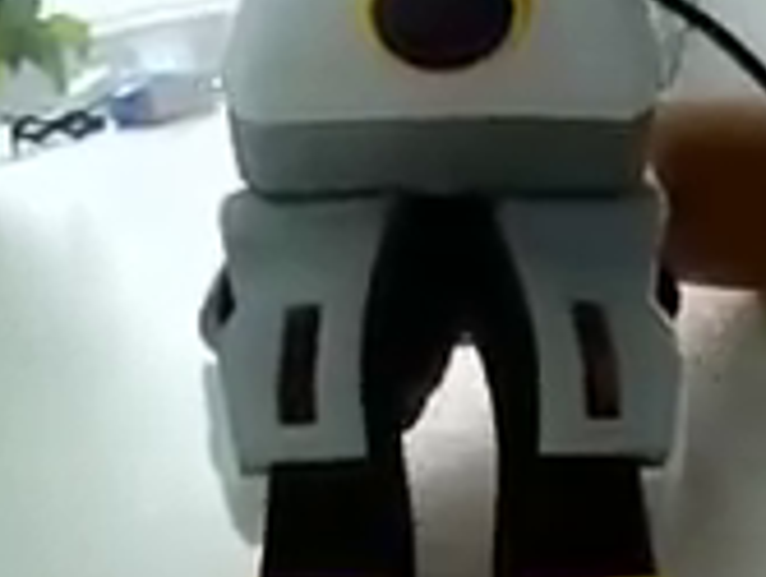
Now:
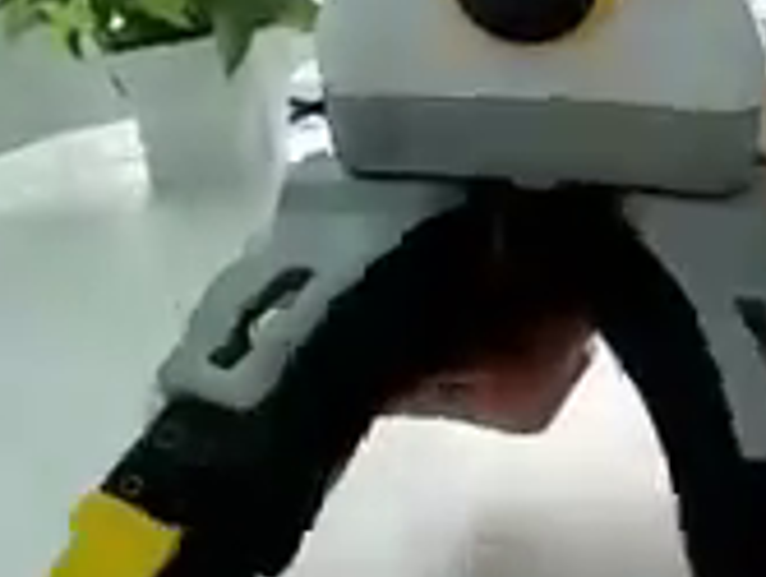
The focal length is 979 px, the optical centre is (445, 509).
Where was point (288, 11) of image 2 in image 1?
out of view
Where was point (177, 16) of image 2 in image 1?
out of view
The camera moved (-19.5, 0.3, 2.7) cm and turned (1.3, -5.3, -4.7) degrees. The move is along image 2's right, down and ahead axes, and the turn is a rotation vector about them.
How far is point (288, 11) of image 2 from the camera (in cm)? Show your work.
Same point in image 1: out of view, so can't triangulate
Estimated depth ~ 73.0 cm
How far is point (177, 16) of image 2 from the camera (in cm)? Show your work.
Same point in image 1: out of view, so can't triangulate
Estimated depth ~ 63.7 cm
